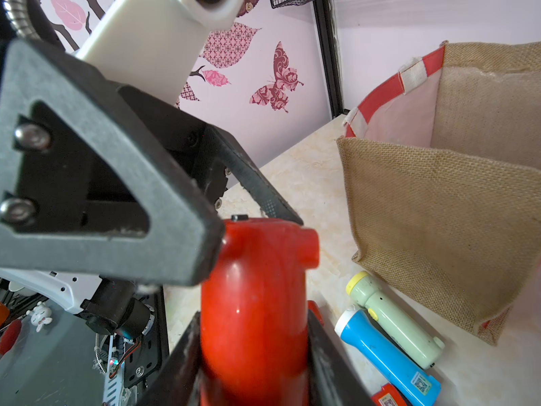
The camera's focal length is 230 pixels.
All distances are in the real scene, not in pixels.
Pixel (x=310, y=190) from pixel (x=363, y=117), distance? 27.8 cm
Pixel (x=249, y=252) from pixel (x=283, y=206), distance? 4.9 cm
Pixel (x=256, y=272) from pixel (x=88, y=83), distance? 6.7 cm
